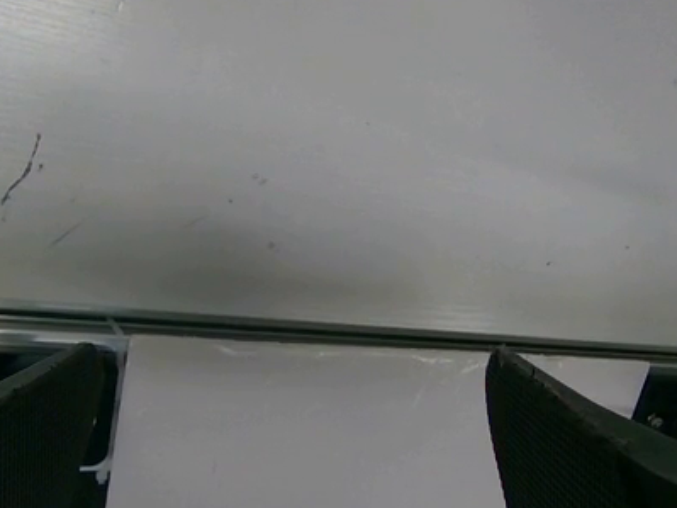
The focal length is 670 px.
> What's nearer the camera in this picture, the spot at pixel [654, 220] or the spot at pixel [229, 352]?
The spot at pixel [229, 352]
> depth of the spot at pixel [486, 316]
46.6 centimeters
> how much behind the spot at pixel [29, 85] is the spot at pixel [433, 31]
7.2 centimeters
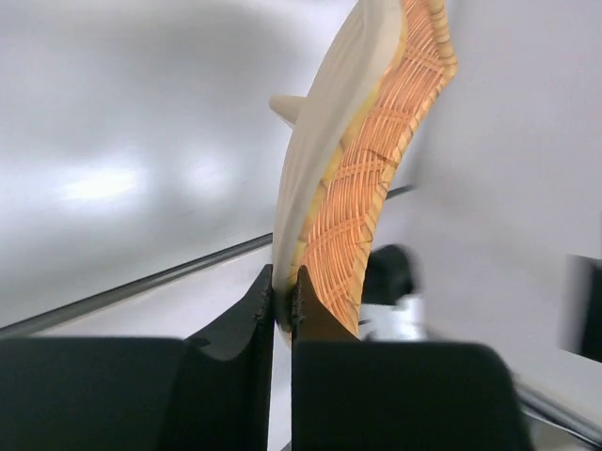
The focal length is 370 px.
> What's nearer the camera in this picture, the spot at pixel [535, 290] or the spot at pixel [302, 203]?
The spot at pixel [302, 203]
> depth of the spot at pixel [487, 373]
3.2 centimeters
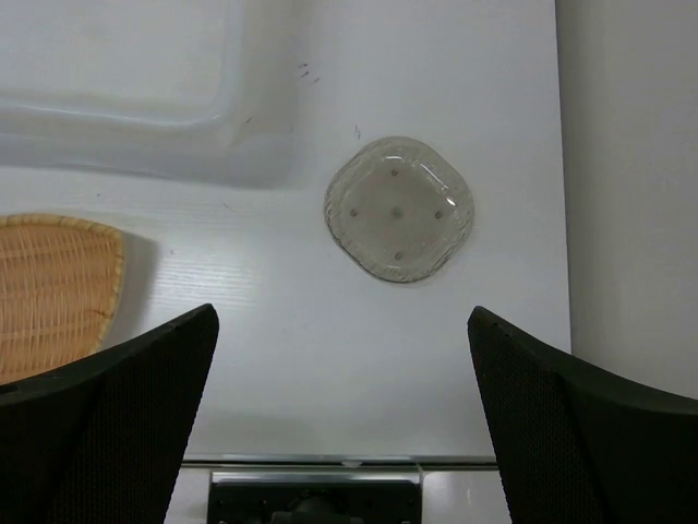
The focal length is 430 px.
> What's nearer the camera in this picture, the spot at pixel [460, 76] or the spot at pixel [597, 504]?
The spot at pixel [597, 504]
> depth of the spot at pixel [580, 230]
46.4 centimeters
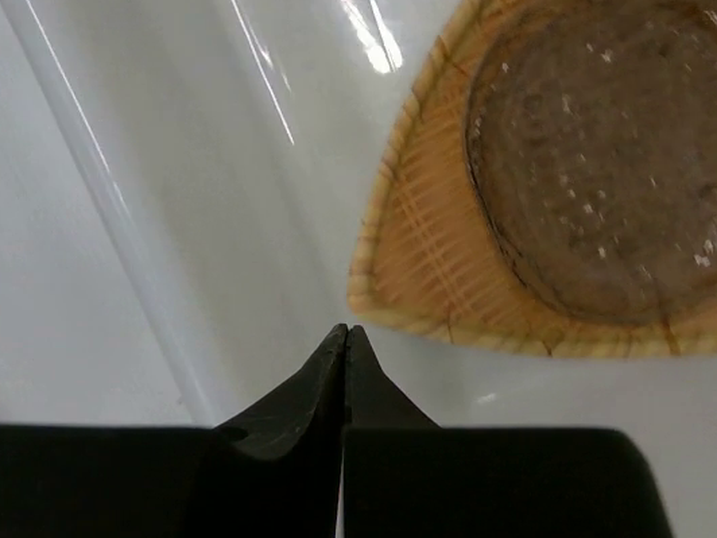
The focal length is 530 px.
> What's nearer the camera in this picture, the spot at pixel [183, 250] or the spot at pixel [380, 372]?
The spot at pixel [380, 372]
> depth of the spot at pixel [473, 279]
24.0 centimeters
